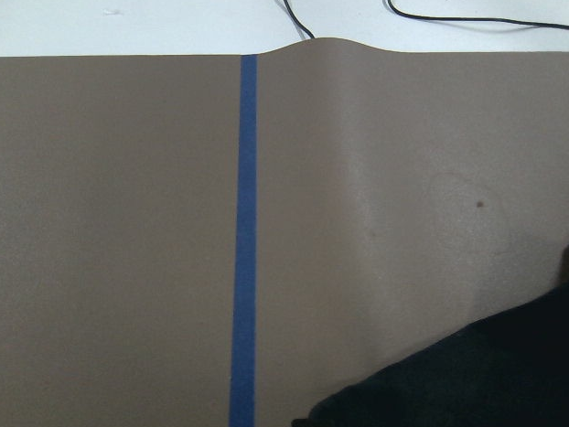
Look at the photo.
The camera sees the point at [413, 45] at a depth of forty-five centimetres.
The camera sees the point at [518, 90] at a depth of twenty-six centimetres.
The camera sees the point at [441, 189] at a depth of twenty-three centimetres.
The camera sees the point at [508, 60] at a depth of twenty-eight centimetres.
